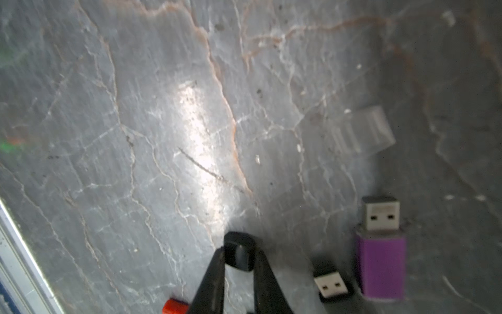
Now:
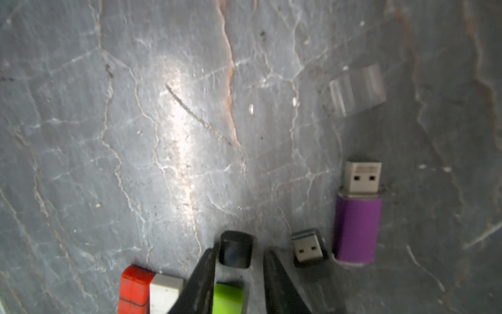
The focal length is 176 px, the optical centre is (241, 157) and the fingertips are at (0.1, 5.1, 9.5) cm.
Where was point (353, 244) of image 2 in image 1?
[378, 281]
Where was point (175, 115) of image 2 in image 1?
[189, 171]
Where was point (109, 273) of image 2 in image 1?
[152, 305]
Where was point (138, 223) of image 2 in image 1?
[170, 263]
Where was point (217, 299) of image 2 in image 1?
out of view
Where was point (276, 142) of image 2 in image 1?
[286, 186]
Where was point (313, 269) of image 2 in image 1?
[340, 304]
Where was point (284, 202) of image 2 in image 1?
[302, 240]
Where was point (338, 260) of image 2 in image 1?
[365, 296]
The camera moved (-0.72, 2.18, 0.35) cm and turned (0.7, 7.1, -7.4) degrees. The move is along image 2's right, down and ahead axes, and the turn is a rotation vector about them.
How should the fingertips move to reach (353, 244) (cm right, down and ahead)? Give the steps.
Match in image 1: (378, 281)
Lens distortion: small
Corrected for the turn = (378, 281) rotated by (-0.7, -7.1, 7.4) degrees = (332, 289)
Shift in y = 289 − 244 = 45 px
Pixels from centre = 289 − 157 = 132 px
Depth = (focal length × move down − pixels from centre × move ahead) ÷ shift = (176 × 2.18 − 132 × 0.35) ÷ 45 = (383.68 − 46.2) ÷ 45 = 337.48 ÷ 45 = 7.5 cm
Right of the camera ≈ 4.8 cm
Down from the camera ≈ 3.5 cm
From the fingertips = (right, down, depth) − fingertips = (4.8, 3.5, 7.5) − (0.1, 5.1, 9.5) = (4.7, -1.6, -2.0) cm
Would the fingertips close on that exact spot? no
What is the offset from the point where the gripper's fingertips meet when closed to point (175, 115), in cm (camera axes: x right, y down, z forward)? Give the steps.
Match in image 1: (189, 171)
Lens distortion: small
Corrected for the turn = (189, 171) rotated by (-0.7, -7.1, 7.4) degrees = (163, 165)
Shift in y = 165 − 115 = 50 px
Pixels from centre = 165 − 157 = 8 px
Depth = (focal length × move down − pixels from centre × move ahead) ÷ shift = (176 × 2.18 − 8 × 0.35) ÷ 50 = (383.68 − 2.8) ÷ 50 = 380.88 ÷ 50 = 7.6 cm
Right of the camera = (x − centre x) × depth ÷ focal length = (175 − 241) × 7.6 ÷ 176 = -2.8 cm
Down from the camera = (y − centre y) × depth ÷ focal length = (115 − 157) × 7.6 ÷ 176 = -1.8 cm
From the fingertips = (right, down, depth) − fingertips = (-2.8, -1.8, 7.6) − (0.1, 5.1, 9.5) = (-2.9, -6.9, -1.9) cm
Would the fingertips close on that exact spot? no
